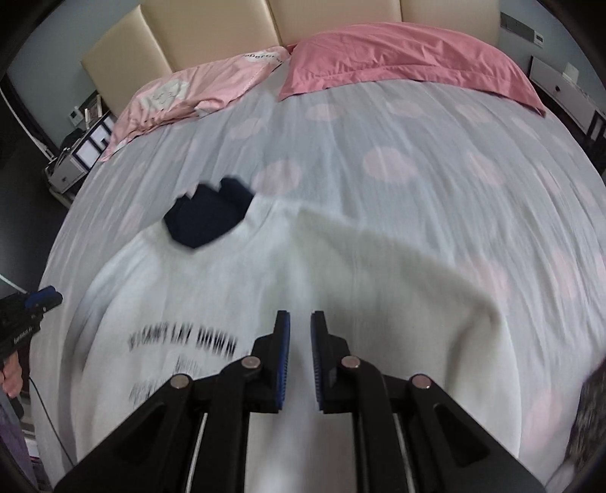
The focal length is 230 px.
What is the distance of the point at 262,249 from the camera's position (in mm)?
247

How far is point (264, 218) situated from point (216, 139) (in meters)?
0.267

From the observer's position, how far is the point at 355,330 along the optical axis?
18.7 cm

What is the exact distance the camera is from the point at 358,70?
0.391 meters

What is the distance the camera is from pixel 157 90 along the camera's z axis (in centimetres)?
56.2

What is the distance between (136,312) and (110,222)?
266mm

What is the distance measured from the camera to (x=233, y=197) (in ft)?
0.819

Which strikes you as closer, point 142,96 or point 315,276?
point 315,276

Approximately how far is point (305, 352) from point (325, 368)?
0.391ft

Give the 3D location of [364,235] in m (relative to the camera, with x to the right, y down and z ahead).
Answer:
(0.064, -0.019, 0.226)

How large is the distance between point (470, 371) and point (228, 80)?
0.735m

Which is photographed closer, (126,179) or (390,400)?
(390,400)

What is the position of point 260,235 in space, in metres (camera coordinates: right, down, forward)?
(-0.043, -0.021, 0.252)

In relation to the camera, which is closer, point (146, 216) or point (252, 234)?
point (252, 234)

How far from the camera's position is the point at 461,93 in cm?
32.8

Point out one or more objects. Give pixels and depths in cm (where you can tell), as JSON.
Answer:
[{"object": "beige headboard", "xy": [227, 30]}, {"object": "navy hood", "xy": [208, 214], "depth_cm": 24.6}]

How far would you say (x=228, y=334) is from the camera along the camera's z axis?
211 millimetres

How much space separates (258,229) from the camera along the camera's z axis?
25.0cm
